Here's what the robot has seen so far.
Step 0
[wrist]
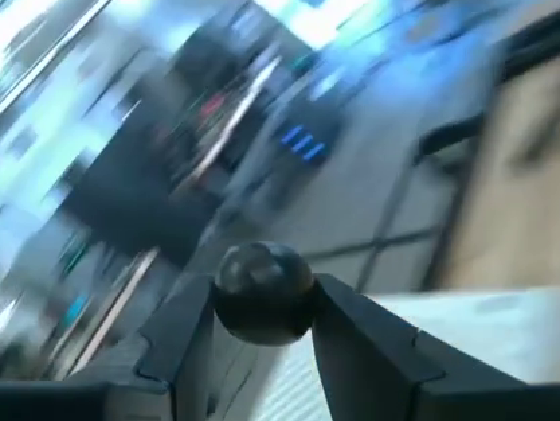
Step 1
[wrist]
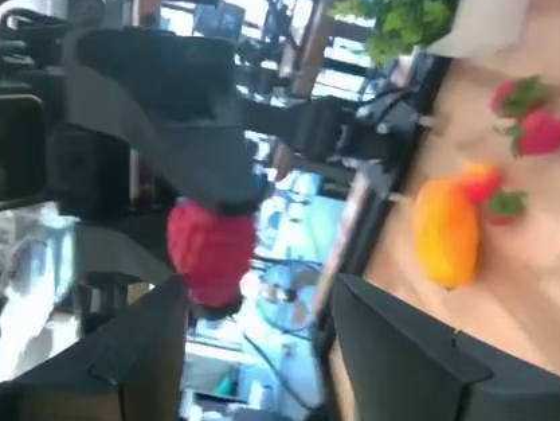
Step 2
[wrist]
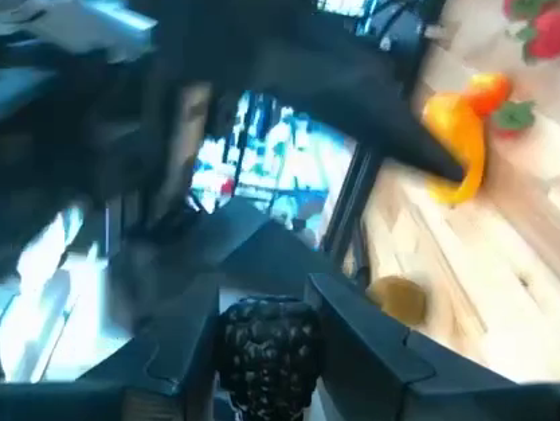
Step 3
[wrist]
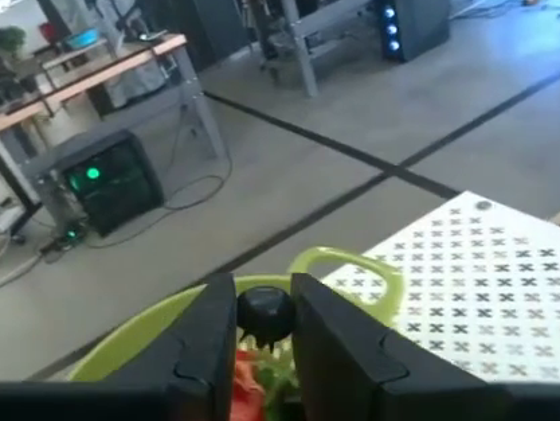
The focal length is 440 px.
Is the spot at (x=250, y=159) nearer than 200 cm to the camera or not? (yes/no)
No.

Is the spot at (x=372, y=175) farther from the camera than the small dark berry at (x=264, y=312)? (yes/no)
Yes.

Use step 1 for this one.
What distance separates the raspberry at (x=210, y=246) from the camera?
10 cm.

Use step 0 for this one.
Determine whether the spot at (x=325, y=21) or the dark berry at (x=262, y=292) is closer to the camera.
The dark berry at (x=262, y=292).

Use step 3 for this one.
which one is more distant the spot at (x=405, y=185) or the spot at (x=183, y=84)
The spot at (x=183, y=84).

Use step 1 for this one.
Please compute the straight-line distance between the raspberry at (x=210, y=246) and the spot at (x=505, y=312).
34 cm.

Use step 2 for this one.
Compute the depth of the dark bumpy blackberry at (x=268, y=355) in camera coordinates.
9 cm.

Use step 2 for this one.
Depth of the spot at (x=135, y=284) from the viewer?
15 cm.

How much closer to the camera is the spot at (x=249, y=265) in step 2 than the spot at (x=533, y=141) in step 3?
210 cm.

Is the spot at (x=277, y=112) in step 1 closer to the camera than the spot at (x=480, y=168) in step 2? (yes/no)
No.

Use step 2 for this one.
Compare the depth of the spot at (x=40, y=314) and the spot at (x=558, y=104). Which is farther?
The spot at (x=40, y=314).

